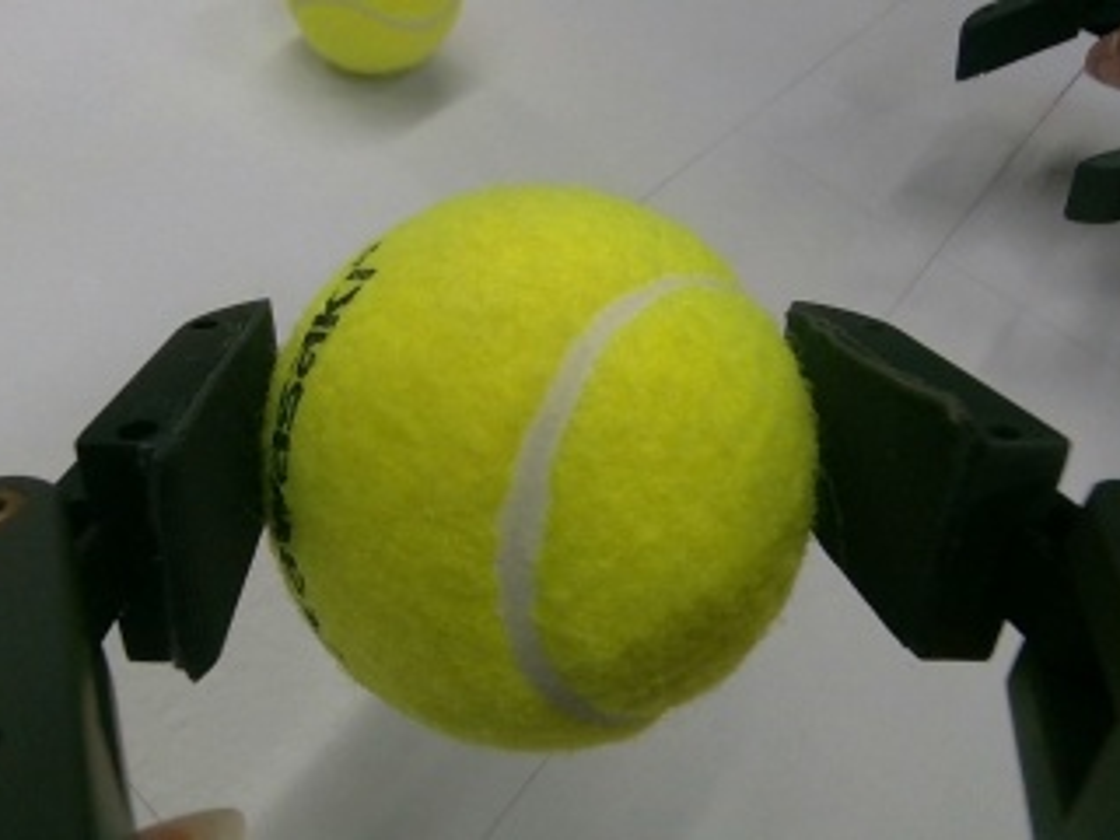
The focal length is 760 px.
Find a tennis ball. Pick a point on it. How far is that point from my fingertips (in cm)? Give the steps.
Where the fingertips would meet: pixel (512, 387), depth: about 10.8 cm
Tennis ball: pixel (537, 428), depth: about 6.0 cm
Ahead = object depth - fingertip depth = 6.0 - 10.8 = -4.8 cm
Right of the fingertips: about 0.0 cm
Down from the fingertips: about 0.5 cm
Total distance = sqrt(ahead^2 + right^2 + down^2) = sqrt((-4.8)^2 + 0.0^2 + 0.5^2) = 4.8 cm
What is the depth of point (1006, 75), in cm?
37.2
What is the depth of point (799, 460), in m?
0.073
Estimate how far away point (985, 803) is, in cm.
17.7
